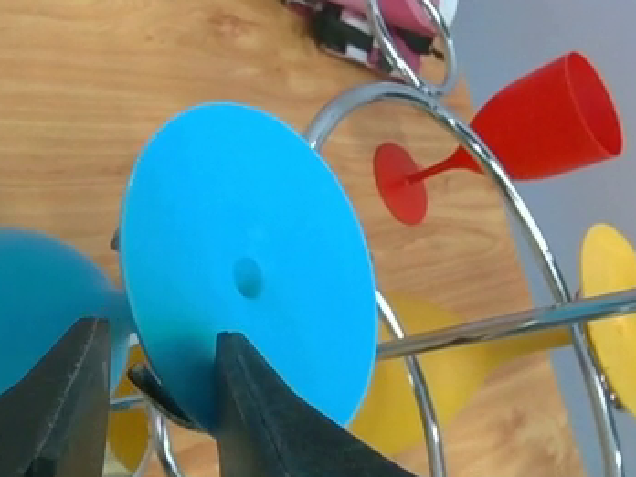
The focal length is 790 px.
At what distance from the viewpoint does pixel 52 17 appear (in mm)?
449

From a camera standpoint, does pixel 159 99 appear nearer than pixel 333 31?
Yes

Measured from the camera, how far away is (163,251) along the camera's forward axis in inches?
5.57

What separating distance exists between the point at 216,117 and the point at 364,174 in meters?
0.509

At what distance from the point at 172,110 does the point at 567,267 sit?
532 millimetres

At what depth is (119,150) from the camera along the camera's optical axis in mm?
463

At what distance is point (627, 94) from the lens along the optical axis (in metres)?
0.850

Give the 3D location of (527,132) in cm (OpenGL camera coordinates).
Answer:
(14.7, 7.7, -61.3)

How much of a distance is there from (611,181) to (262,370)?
2.652ft

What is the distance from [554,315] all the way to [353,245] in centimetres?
5.6

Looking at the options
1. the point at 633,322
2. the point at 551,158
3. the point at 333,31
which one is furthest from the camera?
the point at 333,31

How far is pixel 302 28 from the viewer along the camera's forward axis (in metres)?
0.657

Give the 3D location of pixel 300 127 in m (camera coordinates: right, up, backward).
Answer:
(-0.016, 0.085, -0.615)

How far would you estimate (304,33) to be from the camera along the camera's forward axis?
0.655m

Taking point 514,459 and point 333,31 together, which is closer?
point 333,31

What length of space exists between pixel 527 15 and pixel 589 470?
475 millimetres

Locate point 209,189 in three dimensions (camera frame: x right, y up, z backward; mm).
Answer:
(-22, 10, -155)

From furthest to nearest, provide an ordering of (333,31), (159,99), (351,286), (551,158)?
(333,31) → (551,158) → (159,99) → (351,286)

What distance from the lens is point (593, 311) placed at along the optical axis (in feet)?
0.661

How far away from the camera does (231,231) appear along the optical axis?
0.516 feet

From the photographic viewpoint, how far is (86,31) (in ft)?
1.535

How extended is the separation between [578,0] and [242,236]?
0.799 m
